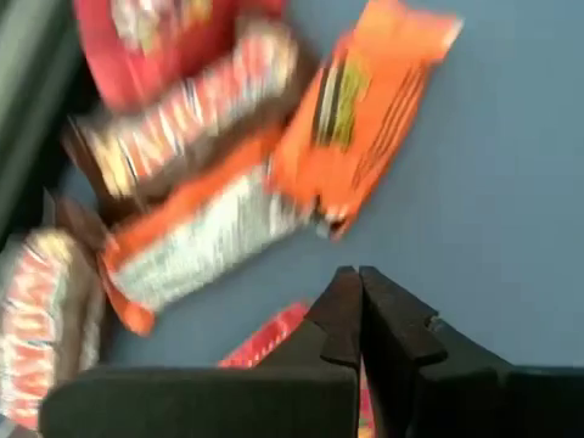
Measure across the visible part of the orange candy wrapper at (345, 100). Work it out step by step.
Physical size ≈ 3.3 cm
Endpoints: (313, 83), (406, 133)
Size in pixels = √((406 − 313)² + (133 − 83)²) = 106 px
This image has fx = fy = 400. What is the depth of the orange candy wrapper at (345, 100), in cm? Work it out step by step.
Depth = focal length × physical size / size in pixels = 400 × 3.3 / 106 = 12.5 cm
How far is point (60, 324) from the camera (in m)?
0.12
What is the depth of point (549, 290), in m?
0.13
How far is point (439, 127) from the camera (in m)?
0.14
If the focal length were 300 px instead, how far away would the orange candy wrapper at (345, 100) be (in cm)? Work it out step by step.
Depth = focal length × physical size / size in pixels = 300 × 3.3 / 106 = 9.3 cm
